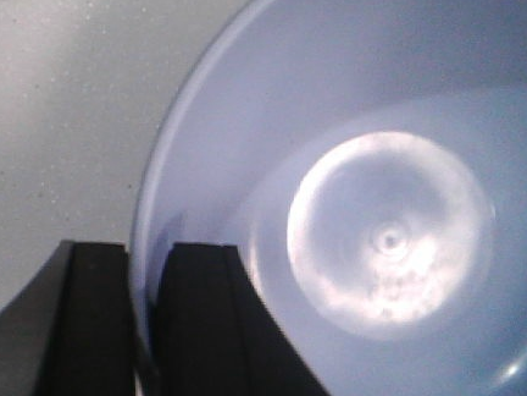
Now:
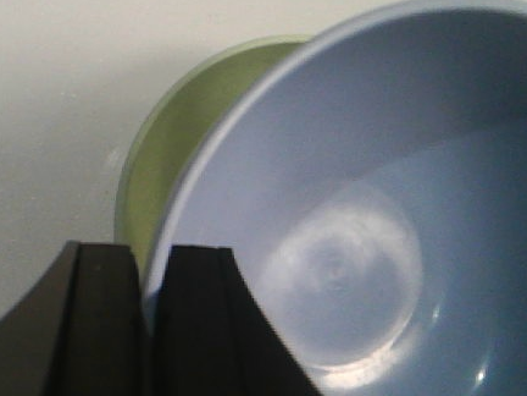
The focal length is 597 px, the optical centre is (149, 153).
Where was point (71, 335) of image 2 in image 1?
on the gripper
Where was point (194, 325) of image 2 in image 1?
on the gripper
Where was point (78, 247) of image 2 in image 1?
on the gripper
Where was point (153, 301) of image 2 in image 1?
on the gripper
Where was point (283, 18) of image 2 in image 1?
out of view
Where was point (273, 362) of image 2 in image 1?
on the gripper
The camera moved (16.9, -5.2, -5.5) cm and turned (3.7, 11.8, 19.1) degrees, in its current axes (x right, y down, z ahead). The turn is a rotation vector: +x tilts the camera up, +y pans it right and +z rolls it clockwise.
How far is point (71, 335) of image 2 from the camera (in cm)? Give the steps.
In image 1: it moves with the camera, so can't triangulate
Depth ≈ 8.8 cm
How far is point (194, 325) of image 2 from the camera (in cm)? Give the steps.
In image 1: it moves with the camera, so can't triangulate
Depth ≈ 9.1 cm
